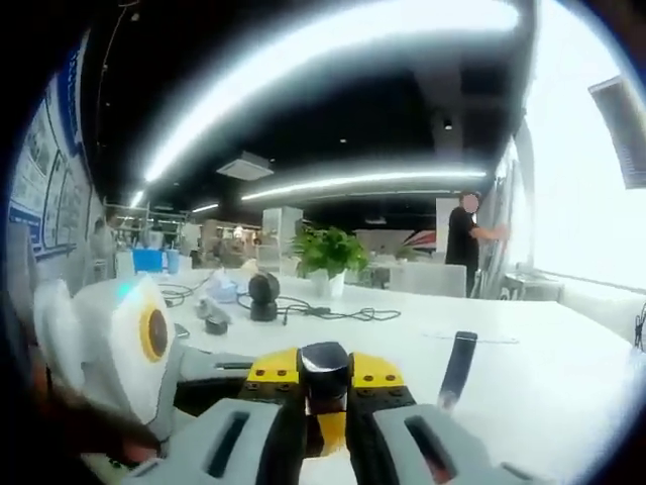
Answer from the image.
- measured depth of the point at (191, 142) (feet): 8.8
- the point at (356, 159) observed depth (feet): 11.9
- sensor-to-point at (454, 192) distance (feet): 15.2
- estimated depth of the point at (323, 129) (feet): 9.1
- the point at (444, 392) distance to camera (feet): 0.6
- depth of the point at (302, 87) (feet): 6.2
